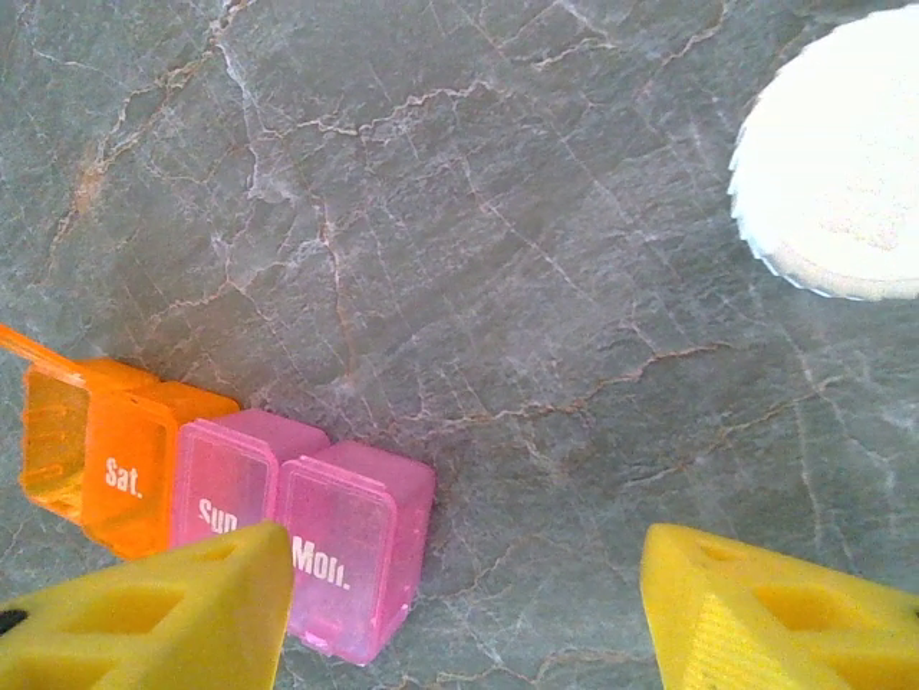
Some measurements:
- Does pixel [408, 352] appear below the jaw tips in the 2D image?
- No.
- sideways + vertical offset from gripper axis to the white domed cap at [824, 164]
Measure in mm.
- The gripper should go 53 mm right and 60 mm up.
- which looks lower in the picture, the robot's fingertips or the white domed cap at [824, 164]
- In the picture, the robot's fingertips appear lower than the white domed cap at [824, 164].
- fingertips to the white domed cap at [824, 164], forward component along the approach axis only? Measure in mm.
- The white domed cap at [824, 164]: 17 mm.
